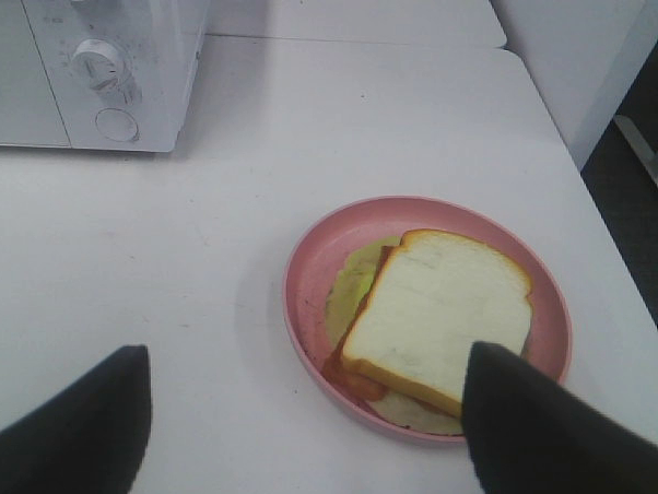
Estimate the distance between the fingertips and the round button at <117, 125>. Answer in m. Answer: 0.424 m
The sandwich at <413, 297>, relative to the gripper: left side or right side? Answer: right
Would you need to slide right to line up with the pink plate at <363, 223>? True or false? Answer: true
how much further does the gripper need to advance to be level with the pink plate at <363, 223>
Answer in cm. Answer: 33.3 cm
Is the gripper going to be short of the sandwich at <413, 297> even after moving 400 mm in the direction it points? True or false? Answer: false
